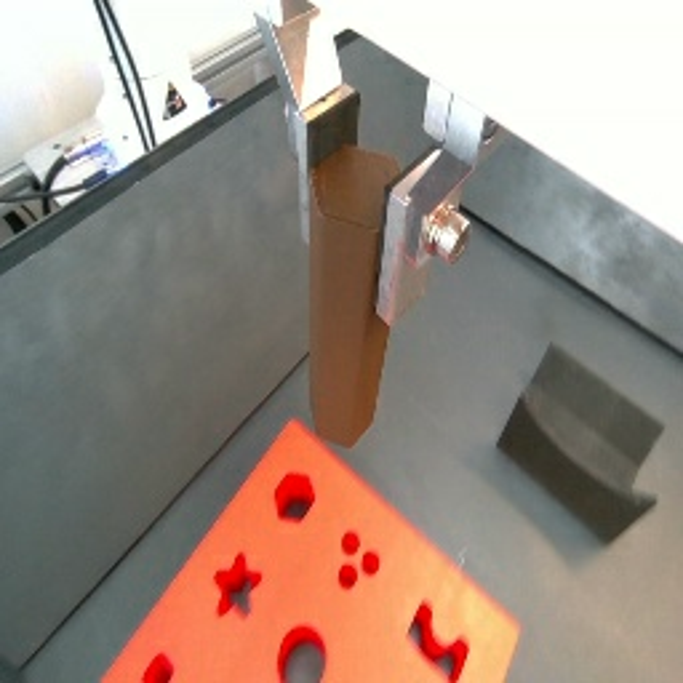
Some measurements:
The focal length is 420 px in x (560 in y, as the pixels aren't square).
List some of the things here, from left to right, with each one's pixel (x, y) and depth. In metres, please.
red shape sorter board: [305, 550], 0.343 m
dark gray curved block: [577, 436], 0.438 m

